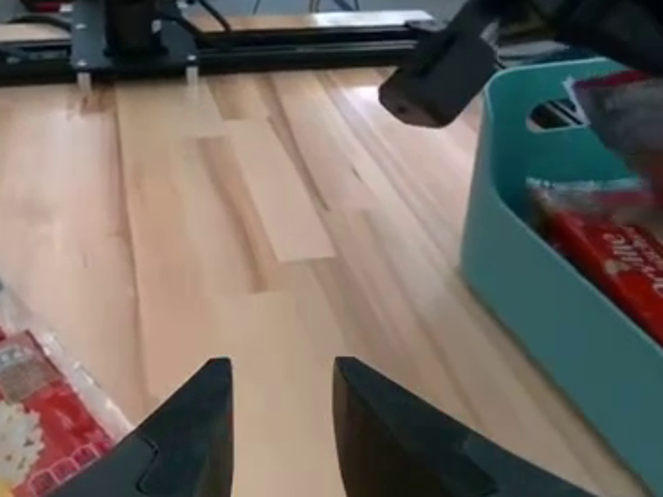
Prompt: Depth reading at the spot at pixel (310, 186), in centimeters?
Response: 45.7

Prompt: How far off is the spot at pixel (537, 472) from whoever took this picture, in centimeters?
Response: 6.7

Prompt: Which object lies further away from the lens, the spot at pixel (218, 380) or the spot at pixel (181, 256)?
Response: spot at pixel (181, 256)

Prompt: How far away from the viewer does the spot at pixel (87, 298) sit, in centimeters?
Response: 32.9

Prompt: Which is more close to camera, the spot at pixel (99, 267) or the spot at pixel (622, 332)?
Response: spot at pixel (622, 332)

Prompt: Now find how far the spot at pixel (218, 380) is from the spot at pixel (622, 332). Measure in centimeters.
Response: 22.3

